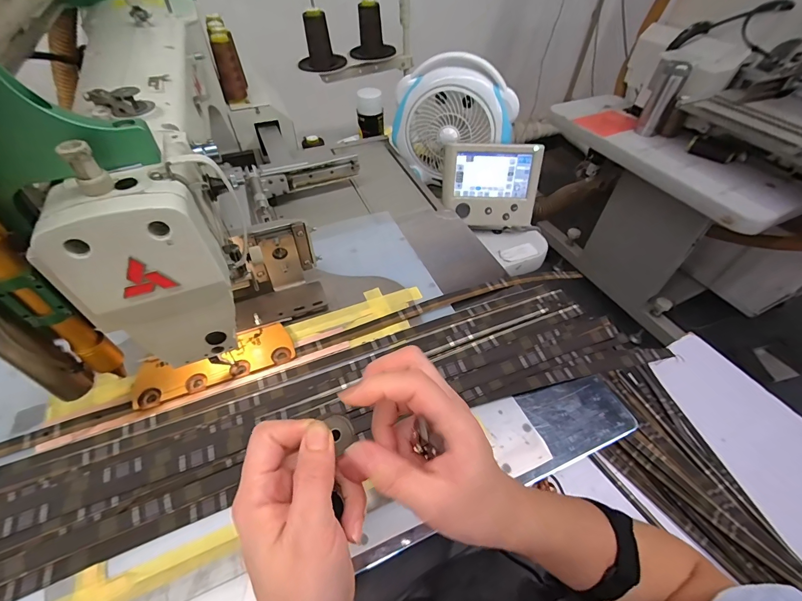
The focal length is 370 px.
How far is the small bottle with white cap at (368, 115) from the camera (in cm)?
87.9
